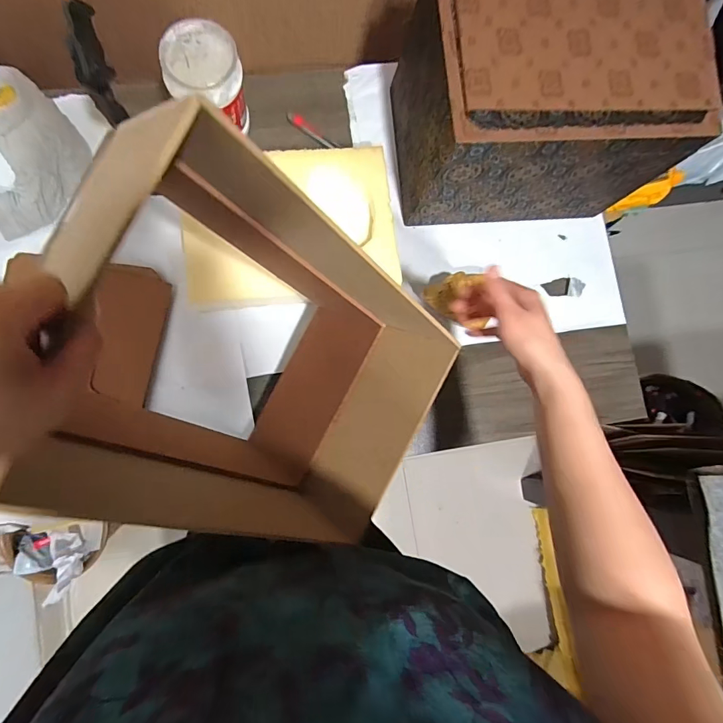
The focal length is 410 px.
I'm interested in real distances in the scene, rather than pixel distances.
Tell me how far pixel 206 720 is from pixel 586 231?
864 mm

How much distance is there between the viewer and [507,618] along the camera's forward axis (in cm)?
129.8

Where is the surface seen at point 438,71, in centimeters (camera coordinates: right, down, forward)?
(9.5, -37.2, 55.7)

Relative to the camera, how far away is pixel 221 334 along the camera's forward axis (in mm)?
647

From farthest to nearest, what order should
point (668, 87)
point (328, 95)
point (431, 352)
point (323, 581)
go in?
point (328, 95)
point (668, 87)
point (431, 352)
point (323, 581)

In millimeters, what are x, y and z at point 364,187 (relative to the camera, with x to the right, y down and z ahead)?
(1, -284, 690)

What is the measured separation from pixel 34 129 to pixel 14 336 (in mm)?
561

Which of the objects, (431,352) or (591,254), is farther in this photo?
(591,254)

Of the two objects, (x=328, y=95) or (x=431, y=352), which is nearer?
(x=431, y=352)

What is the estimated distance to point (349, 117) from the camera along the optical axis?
0.754 m

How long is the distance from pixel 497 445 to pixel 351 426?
916mm

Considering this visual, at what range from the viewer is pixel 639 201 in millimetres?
1111

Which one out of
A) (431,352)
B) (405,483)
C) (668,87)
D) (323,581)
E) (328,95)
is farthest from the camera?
(405,483)

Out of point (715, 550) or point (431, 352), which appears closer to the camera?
point (431, 352)

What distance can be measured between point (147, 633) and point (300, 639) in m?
0.084

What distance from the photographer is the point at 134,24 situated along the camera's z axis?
0.742 metres

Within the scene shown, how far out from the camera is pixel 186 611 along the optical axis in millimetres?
225

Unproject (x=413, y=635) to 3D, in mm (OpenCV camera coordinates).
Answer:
(27, 150, 224)

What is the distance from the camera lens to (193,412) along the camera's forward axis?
63.6 cm

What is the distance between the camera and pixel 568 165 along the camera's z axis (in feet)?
1.997

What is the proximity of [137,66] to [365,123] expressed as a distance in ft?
1.533

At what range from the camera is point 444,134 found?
1.819 ft

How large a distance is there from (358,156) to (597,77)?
330mm
